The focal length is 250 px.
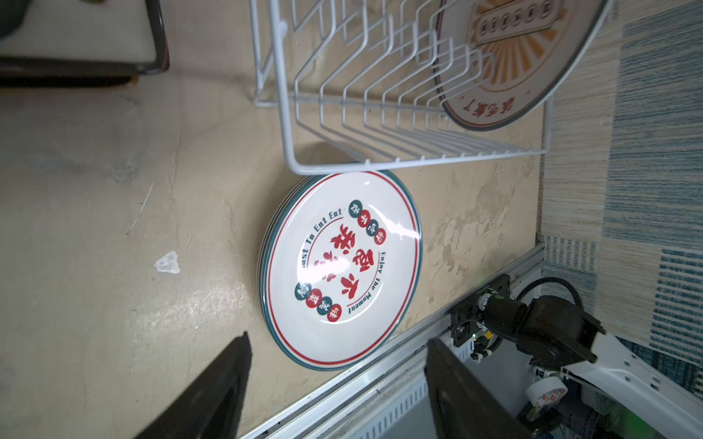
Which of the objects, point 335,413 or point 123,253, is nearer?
point 123,253

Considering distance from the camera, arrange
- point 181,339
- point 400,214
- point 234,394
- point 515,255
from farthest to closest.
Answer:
1. point 515,255
2. point 400,214
3. point 181,339
4. point 234,394

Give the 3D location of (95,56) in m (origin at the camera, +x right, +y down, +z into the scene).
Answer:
(-0.132, -0.080, 0.133)

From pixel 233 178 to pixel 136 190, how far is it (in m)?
0.067

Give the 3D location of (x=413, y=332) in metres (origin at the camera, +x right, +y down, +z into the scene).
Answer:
(0.115, 0.171, 0.374)

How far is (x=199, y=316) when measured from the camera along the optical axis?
0.686ft

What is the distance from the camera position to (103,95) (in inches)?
6.41

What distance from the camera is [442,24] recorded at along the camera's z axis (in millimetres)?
317

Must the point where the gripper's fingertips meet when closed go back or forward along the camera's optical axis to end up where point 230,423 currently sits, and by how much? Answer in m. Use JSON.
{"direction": "back", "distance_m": 0.017}

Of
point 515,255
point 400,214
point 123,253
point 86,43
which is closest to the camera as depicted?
point 86,43

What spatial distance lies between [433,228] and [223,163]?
0.300 meters

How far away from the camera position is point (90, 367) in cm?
17.4

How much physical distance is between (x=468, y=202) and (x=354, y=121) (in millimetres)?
263

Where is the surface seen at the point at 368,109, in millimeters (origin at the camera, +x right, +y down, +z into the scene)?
(36, -111, 285)

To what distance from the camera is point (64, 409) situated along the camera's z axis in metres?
0.168

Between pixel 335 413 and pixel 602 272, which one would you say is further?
pixel 602 272

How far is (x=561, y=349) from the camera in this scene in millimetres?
345

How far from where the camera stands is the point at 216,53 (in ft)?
0.641

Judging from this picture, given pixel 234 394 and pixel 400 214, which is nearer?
pixel 234 394

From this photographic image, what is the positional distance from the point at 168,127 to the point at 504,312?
52.4cm

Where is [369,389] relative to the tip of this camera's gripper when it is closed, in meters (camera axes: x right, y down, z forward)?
(0.044, 0.176, 0.241)

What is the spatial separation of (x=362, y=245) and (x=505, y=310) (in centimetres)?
32.0

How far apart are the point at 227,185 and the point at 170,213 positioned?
1.80 inches

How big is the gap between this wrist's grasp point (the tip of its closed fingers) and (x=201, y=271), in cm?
15.9

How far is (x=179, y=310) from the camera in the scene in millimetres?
200

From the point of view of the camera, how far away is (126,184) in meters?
0.174

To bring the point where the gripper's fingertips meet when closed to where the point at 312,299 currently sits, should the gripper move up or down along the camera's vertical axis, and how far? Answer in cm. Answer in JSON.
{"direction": "down", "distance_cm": 3.1}
